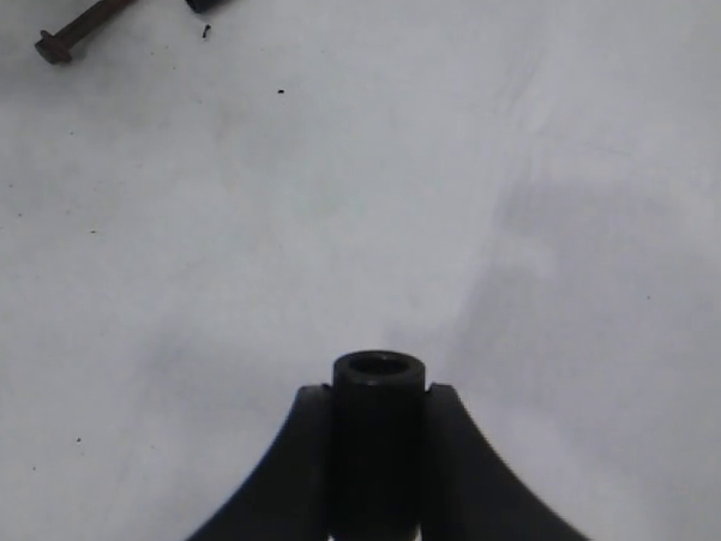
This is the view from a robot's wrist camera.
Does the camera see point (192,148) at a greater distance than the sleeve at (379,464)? Yes
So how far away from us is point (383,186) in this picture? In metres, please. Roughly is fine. Roughly 0.33 metres
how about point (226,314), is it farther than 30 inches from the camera No
